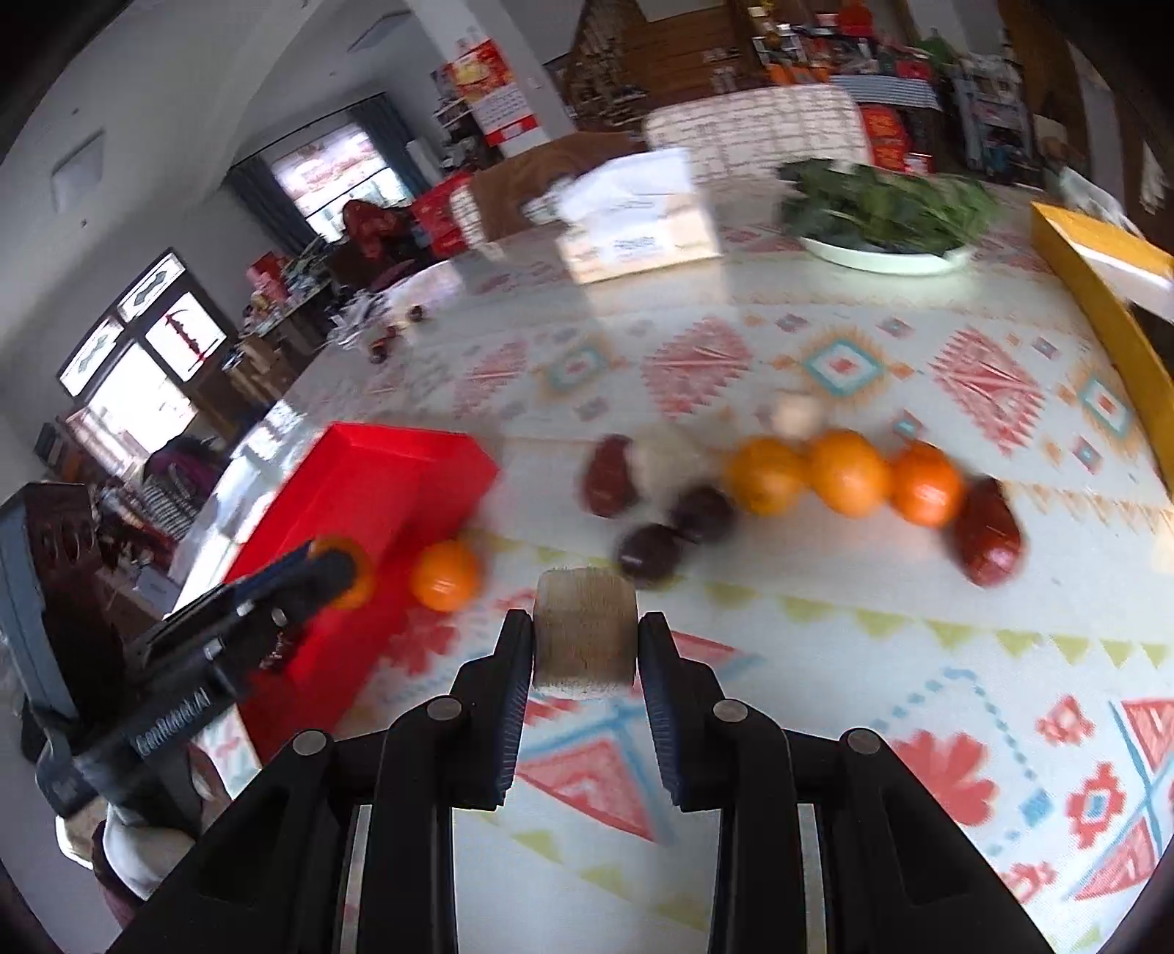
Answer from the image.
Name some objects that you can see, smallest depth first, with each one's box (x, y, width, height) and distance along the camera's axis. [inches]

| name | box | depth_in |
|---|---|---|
| orange fruit | [891, 441, 74, 87] | 5.2 |
| orange fruit | [809, 430, 83, 87] | 5.8 |
| orange fruit | [724, 436, 83, 80] | 6.4 |
| dark purple round fruit | [669, 484, 68, 60] | 6.8 |
| dark purple round fruit | [616, 524, 67, 62] | 6.9 |
| dark purple round fruit | [580, 434, 58, 83] | 8.0 |
| orange fruit | [409, 540, 72, 73] | 8.3 |
| white plate | [799, 238, 175, 38] | 9.2 |
| red plastic tray | [226, 423, 271, 339] | 12.5 |
| tissue box | [557, 193, 164, 91] | 14.2 |
| white patterned chair | [450, 183, 37, 66] | 34.7 |

